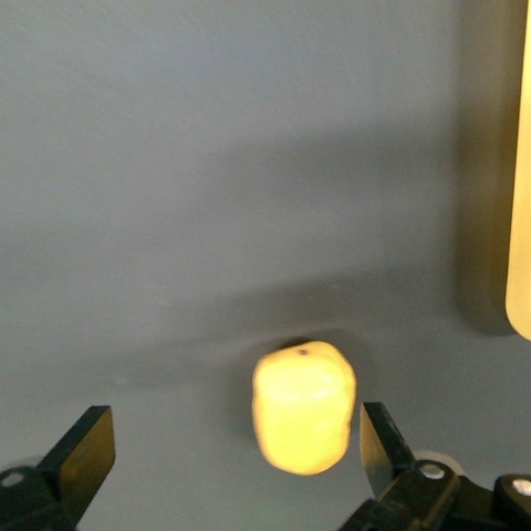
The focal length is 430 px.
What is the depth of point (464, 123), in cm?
21.8
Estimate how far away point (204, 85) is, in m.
0.210
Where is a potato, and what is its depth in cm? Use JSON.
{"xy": [304, 382], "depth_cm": 23.2}
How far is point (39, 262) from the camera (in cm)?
24.7
